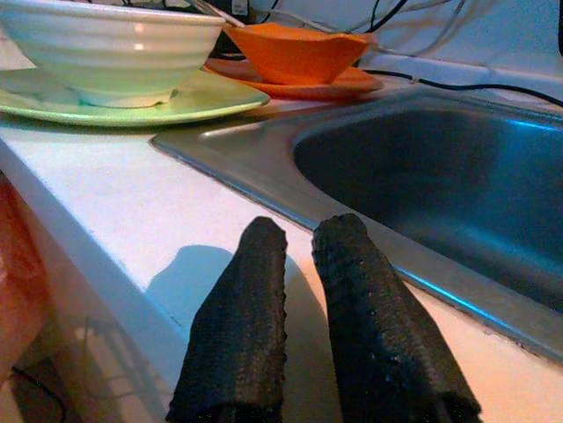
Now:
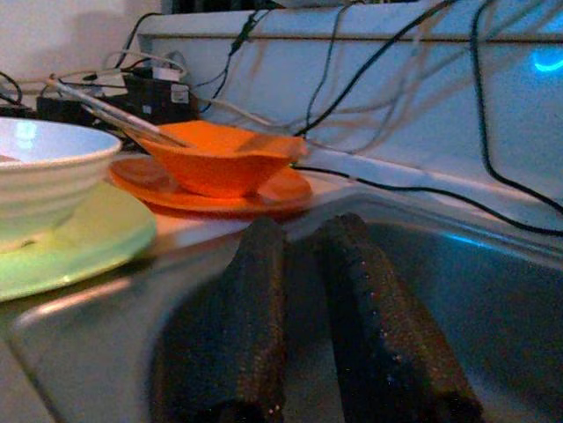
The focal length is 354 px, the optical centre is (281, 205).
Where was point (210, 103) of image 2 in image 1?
[269, 14]
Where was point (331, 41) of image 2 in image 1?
out of view
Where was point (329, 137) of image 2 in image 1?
[392, 41]
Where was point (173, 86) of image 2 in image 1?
[233, 0]
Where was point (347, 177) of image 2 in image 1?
[410, 78]
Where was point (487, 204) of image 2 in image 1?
[555, 96]
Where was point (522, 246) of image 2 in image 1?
out of view
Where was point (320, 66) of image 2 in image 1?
out of view
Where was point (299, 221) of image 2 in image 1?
[370, 106]
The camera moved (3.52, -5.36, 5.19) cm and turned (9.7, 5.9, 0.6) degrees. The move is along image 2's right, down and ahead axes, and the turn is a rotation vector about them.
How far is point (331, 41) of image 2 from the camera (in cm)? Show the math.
In image 1: out of view, so can't triangulate
Depth by eye ≈ 47.8 cm
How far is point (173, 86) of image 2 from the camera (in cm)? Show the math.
In image 1: (233, 0)
Lens distortion: small
Corrected for the turn = (233, 0) rotated by (-9.7, -5.9, -0.6) degrees = (199, 71)
Shift in x = 199 − 173 = 26 px
Pixels from centre = 199 − 281 = -82 px
Depth = (focal length × move right − pixels from centre × move ahead) ÷ shift = (354 × 3.52 − (-82) × 5.19) ÷ 26 = (1246.08 − (-425.58)) ÷ 26 = 1671.66 ÷ 26 = 64.3 cm
